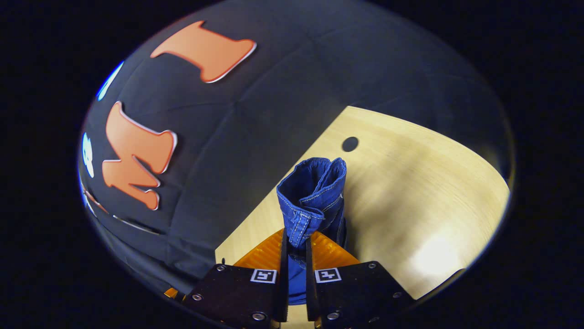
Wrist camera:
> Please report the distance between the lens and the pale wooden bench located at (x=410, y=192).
205 millimeters
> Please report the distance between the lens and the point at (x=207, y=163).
367 millimeters
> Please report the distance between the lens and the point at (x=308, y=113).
426 millimeters
